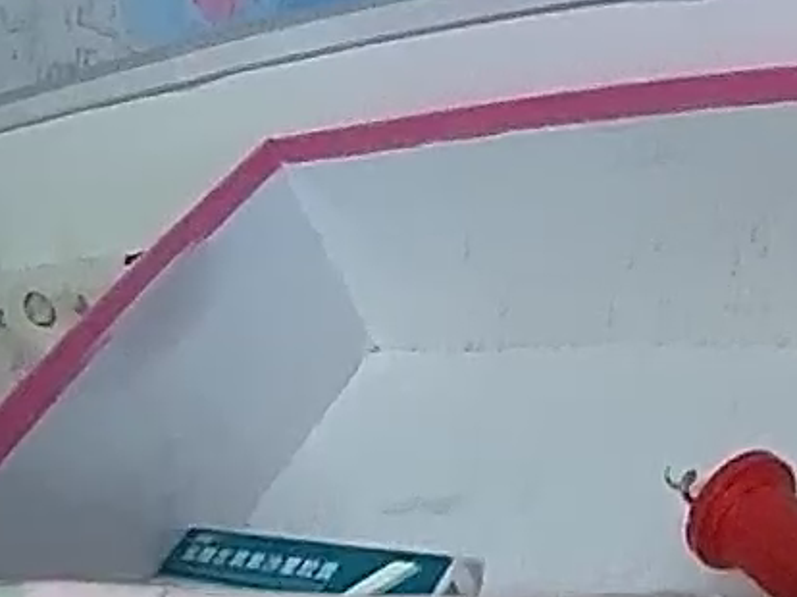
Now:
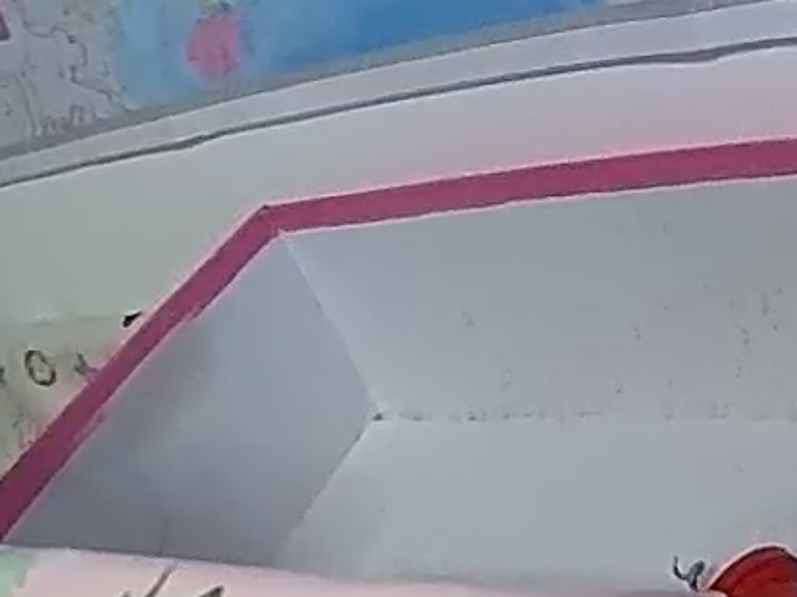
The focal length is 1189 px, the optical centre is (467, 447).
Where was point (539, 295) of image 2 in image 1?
[535, 224]
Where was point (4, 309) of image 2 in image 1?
[4, 253]
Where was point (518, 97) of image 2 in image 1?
[516, 34]
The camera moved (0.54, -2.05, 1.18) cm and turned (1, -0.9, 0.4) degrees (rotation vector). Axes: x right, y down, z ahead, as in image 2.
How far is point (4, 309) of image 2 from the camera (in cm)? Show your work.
Match in image 1: (4, 253)
Lens distortion: too large to triangulate
Estimated depth ≈ 65.6 cm
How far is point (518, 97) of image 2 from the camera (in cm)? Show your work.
Match in image 1: (516, 34)
Lens distortion: too large to triangulate
Estimated depth ≈ 40.4 cm
